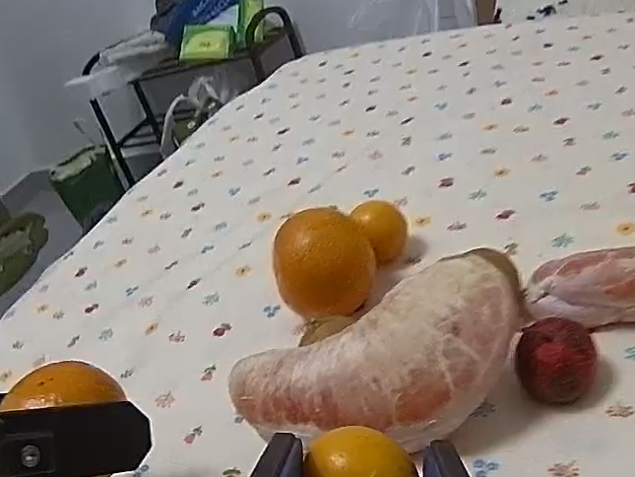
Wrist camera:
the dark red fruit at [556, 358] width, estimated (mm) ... 24
